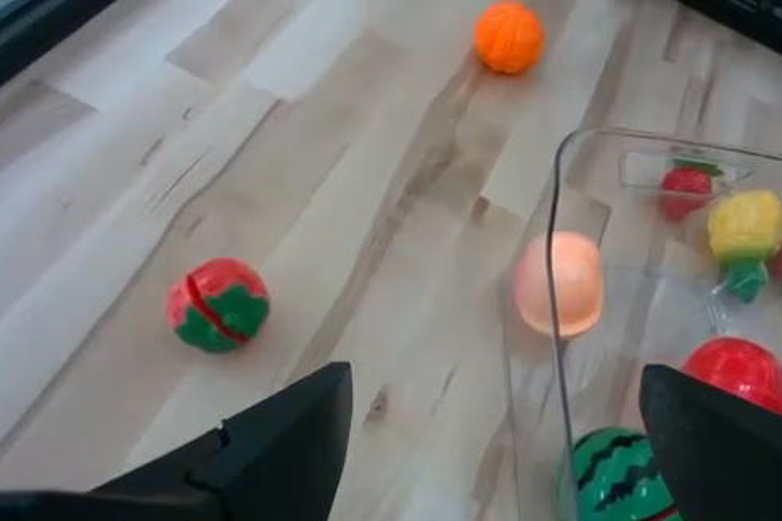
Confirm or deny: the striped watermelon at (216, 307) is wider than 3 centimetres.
yes
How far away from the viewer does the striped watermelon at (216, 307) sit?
23.4 centimetres
